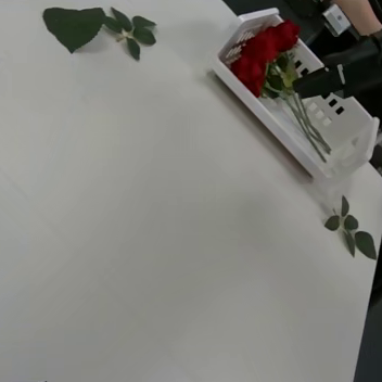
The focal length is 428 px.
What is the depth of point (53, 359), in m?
0.356
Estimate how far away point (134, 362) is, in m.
0.400
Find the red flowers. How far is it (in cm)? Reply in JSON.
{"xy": [265, 55], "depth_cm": 87.0}
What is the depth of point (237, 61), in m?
0.862
